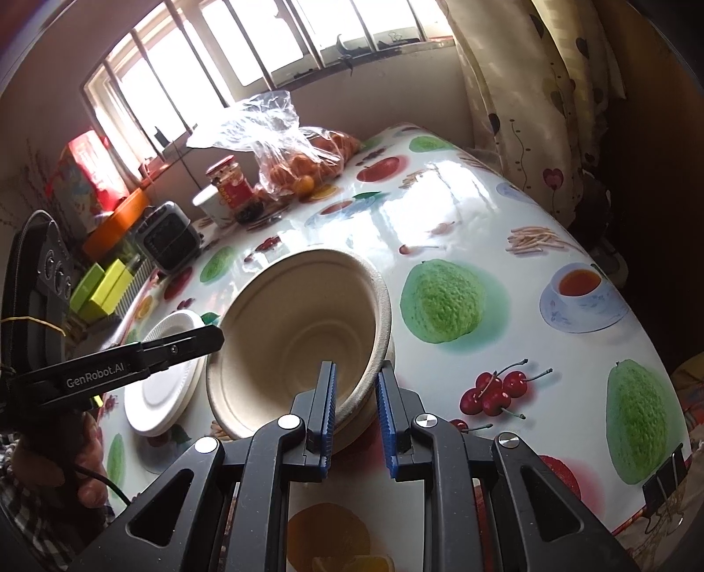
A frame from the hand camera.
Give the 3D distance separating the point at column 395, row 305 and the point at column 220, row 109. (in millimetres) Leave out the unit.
742
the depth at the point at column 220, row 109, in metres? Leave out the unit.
0.553
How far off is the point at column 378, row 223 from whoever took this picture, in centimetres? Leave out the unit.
32.7
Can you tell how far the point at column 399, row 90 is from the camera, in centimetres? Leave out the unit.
53.4
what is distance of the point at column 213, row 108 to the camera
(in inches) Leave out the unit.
21.7
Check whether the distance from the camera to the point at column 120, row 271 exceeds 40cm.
yes
